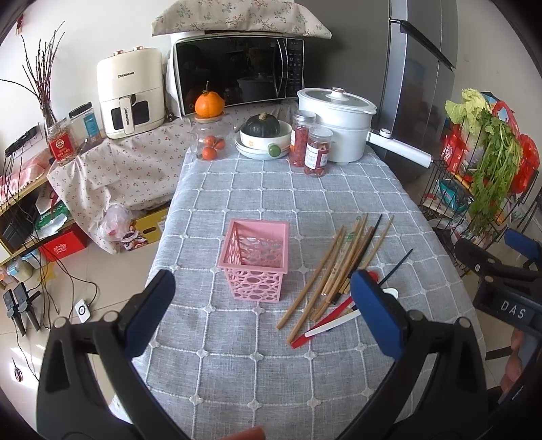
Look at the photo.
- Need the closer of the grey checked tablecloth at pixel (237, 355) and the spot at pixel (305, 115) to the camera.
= grey checked tablecloth at pixel (237, 355)
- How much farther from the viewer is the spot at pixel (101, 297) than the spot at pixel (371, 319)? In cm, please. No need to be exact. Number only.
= 48
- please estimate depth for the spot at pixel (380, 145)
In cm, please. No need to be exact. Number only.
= 50
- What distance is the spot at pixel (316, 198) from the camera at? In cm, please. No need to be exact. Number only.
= 45
